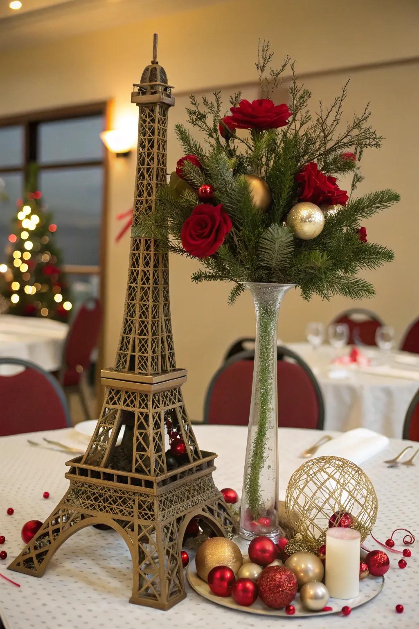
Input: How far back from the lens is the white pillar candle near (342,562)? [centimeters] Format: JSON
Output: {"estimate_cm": 137}
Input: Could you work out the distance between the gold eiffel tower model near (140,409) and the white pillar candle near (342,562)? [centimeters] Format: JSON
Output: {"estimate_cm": 38}
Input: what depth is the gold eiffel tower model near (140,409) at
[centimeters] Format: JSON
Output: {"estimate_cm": 152}
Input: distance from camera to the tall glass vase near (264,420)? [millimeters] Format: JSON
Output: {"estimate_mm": 1549}
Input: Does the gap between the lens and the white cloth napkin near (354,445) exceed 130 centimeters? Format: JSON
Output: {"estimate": true}
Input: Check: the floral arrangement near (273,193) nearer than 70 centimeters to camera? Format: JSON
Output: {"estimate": false}
